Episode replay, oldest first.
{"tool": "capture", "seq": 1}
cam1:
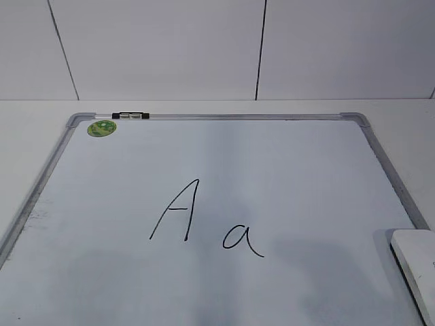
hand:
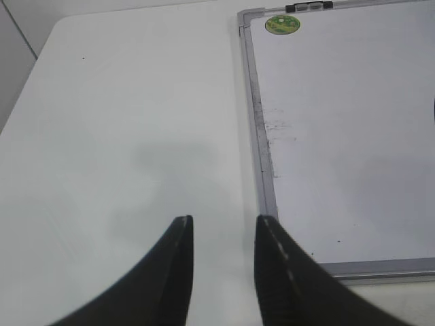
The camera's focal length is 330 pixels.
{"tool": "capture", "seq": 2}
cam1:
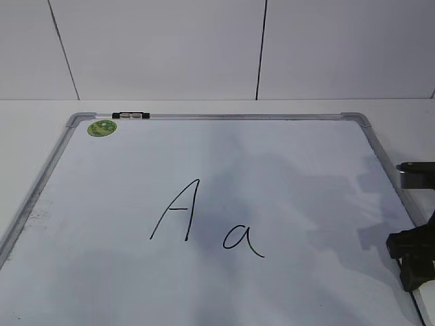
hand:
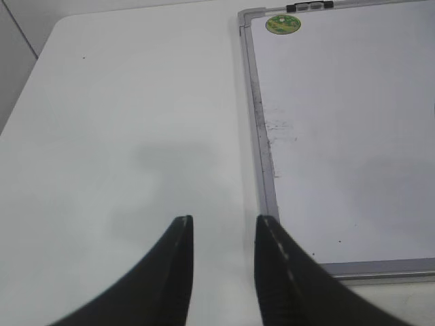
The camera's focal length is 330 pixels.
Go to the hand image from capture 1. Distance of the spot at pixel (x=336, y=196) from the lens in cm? 34.8 cm
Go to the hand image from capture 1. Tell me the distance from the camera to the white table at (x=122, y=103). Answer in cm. 48.0 cm
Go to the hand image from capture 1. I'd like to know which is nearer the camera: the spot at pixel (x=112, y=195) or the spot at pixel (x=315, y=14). the spot at pixel (x=112, y=195)
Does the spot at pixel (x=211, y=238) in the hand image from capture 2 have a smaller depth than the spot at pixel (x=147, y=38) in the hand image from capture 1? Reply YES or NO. YES
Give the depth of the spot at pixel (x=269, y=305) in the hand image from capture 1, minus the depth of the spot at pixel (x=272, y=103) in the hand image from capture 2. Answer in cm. -34.6 cm
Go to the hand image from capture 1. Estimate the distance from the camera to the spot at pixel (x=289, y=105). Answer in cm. 43.5 cm
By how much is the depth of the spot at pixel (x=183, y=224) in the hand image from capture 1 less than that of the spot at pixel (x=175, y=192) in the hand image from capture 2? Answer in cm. 27.2 cm
